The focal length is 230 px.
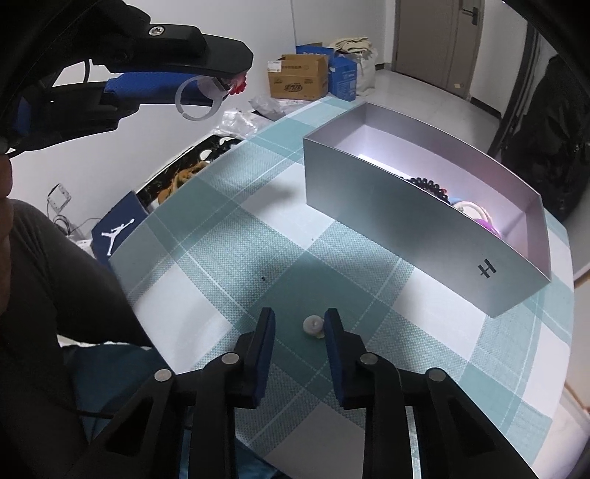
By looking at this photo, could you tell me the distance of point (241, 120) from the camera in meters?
0.862

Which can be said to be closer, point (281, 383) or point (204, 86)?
point (204, 86)

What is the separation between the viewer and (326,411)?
106 millimetres

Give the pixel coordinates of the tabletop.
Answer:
[229, 236]

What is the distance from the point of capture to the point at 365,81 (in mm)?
1130

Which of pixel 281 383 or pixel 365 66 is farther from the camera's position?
pixel 365 66

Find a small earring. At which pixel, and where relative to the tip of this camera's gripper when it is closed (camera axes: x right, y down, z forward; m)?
(313,326), offset (0.006, 0.005, -0.001)

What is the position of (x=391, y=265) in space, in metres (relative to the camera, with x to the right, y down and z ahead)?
(0.064, 0.007, 0.150)

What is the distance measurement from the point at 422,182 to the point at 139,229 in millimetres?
263

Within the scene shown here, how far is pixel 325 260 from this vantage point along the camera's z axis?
0.513 feet

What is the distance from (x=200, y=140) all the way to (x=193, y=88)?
1.026m

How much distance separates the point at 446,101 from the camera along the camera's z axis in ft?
4.153

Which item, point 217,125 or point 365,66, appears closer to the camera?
point 217,125

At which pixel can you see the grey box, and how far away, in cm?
(405,205), 11.8 cm

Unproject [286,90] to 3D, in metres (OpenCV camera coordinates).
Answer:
(-0.068, -0.803, 0.887)

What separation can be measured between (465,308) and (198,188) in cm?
25.3

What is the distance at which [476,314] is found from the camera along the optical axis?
0.125 m

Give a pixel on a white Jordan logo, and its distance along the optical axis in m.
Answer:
(118, 230), 0.596 m

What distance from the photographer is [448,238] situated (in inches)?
4.36

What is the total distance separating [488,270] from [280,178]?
0.183 m

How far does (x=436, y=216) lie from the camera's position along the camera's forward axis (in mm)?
107
